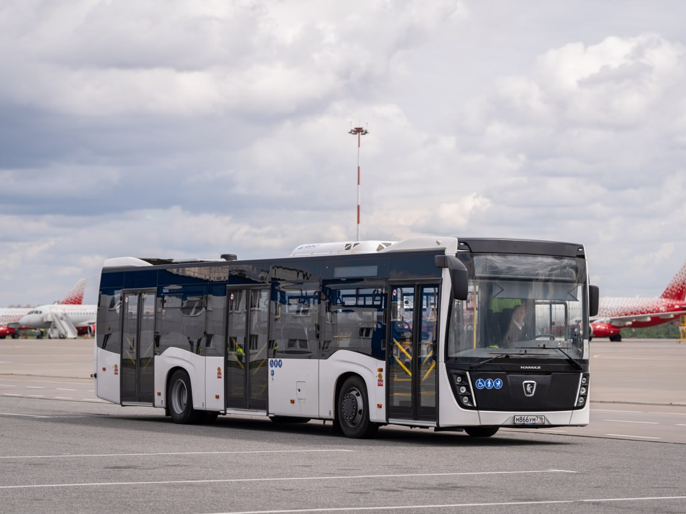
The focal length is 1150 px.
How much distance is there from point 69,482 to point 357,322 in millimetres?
6995

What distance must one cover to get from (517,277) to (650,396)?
14.7m

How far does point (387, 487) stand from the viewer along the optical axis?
39.3ft

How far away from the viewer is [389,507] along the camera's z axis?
10.4 metres

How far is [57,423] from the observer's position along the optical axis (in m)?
21.0

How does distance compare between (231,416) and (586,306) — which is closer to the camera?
(586,306)

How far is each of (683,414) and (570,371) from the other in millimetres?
7945

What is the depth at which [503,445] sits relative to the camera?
17.3 meters

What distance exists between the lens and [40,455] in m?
15.2

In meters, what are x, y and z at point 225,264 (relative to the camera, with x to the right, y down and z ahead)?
(-2.17, 0.13, 21.25)

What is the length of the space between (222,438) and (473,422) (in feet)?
14.1

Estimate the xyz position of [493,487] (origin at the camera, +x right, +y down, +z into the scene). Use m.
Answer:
(1.56, 2.40, 11.93)

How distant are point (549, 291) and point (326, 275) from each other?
3838 mm

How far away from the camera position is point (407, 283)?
17.6 m

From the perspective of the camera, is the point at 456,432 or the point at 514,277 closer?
the point at 514,277

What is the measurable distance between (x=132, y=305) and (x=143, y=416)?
2723 mm

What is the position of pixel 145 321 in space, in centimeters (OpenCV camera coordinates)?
(-393, 128, 2291)

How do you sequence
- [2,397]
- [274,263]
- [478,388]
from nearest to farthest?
[478,388]
[274,263]
[2,397]

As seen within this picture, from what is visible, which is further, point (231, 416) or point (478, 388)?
point (231, 416)

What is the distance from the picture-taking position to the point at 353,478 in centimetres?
1270

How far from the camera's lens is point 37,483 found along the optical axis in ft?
39.5

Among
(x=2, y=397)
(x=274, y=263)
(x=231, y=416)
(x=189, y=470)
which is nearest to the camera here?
(x=189, y=470)

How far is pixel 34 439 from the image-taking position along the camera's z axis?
1763 cm
